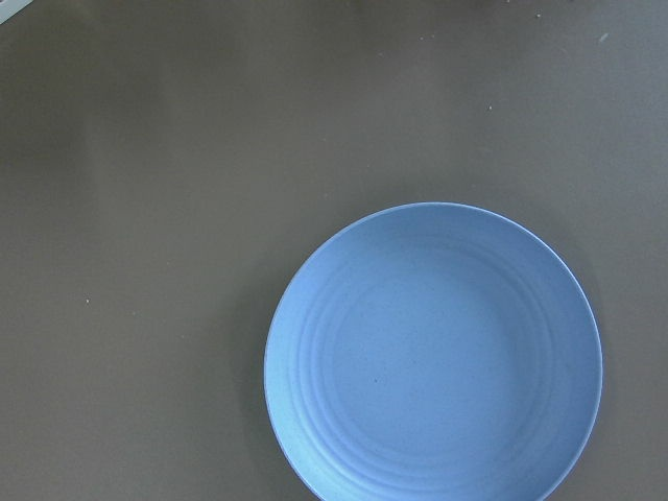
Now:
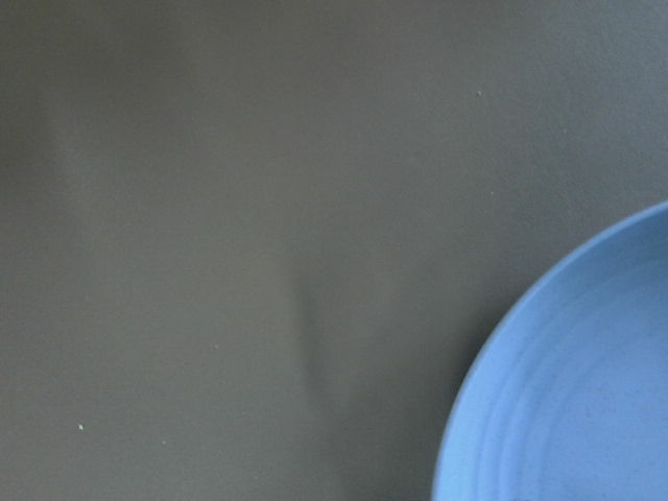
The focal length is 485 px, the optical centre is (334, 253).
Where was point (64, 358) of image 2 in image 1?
[81, 262]
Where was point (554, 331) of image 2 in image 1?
[347, 270]
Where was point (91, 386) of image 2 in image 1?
[95, 279]
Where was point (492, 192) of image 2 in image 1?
[326, 195]
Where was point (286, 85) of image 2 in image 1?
[221, 123]
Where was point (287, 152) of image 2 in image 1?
[218, 161]
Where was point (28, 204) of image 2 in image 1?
[68, 173]
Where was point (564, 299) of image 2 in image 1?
[349, 252]
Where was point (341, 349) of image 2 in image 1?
[237, 271]
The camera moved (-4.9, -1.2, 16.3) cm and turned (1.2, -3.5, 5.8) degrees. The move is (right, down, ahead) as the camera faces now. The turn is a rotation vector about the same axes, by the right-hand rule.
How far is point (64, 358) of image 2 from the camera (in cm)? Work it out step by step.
Match in image 1: (81, 262)
Lens distortion: small
Corrected for the turn = (81, 262) rotated by (-1.2, 3.5, -5.8) degrees = (120, 295)
Disparity in y = 295 - 358 = -63 px
Pixels from centre = 295 - 253 = 42 px
Depth = (focal length * move down - pixels from centre * move ahead) / disparity = (485 * (-1.2) - 42 * 16.3) / (-63) = (-582 - 684.6) / (-63) = -1266.6 / (-63) = 20.1 cm
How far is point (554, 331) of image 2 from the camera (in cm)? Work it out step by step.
Match in image 1: (347, 270)
Lens distortion: small
Corrected for the turn = (347, 270) rotated by (-1.2, 3.5, -5.8) degrees = (379, 277)
Disparity in x = 379 - 554 = -175 px
Pixels from centre = 379 - 334 = 45 px
Depth = (focal length * move right - pixels from centre * move ahead) / disparity = (485 * (-4.9) - 45 * 16.3) / (-175) = (-2376.5 - 733.5) / (-175) = -3110 / (-175) = 17.8 cm
